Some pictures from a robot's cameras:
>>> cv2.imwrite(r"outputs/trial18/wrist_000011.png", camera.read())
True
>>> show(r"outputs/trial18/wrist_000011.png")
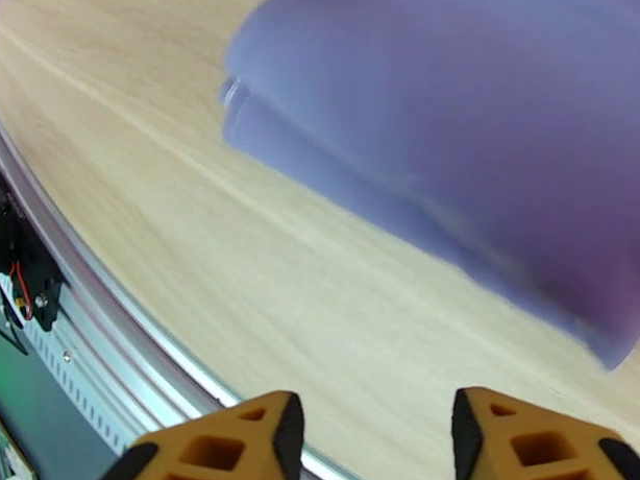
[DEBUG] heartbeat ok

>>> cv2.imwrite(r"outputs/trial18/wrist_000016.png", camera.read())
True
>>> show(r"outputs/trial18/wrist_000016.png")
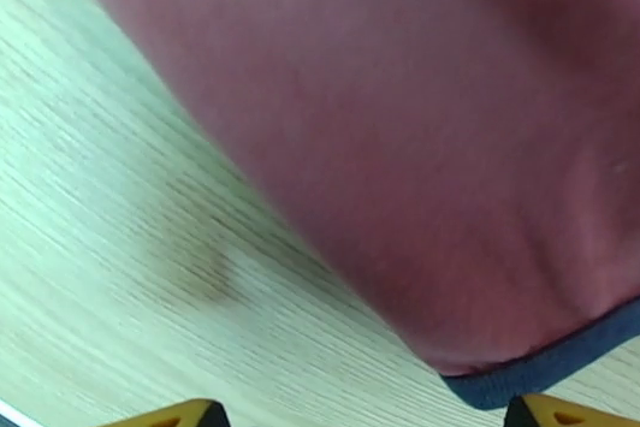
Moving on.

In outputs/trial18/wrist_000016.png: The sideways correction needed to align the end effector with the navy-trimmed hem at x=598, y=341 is 73 mm to the right.
